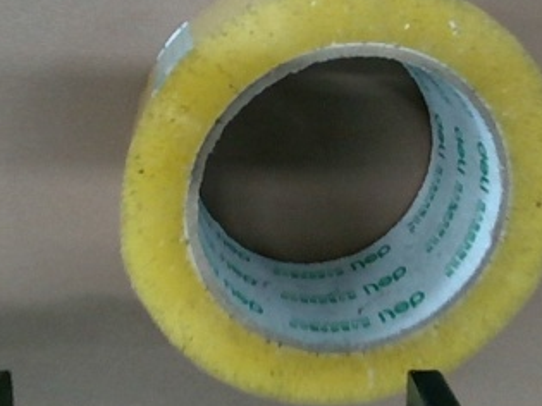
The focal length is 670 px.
Of point (140, 195) and point (410, 79), which is a longer way from the camera? Answer: Point (410, 79)
how far between the tape at (344, 367) and point (527, 326) Answer: 0.095 m
Depth estimate for the tape at (344, 367), please. Answer: 0.164 m
Out of point (468, 18) and point (527, 231), which is closer in? Answer: Point (468, 18)
Has point (320, 387) got more than 0.07 m of space between it and the camera? Answer: Yes
